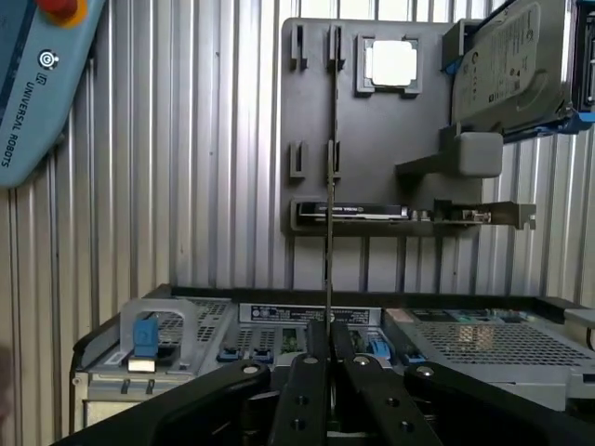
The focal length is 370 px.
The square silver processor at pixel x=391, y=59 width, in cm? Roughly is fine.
~5 cm.
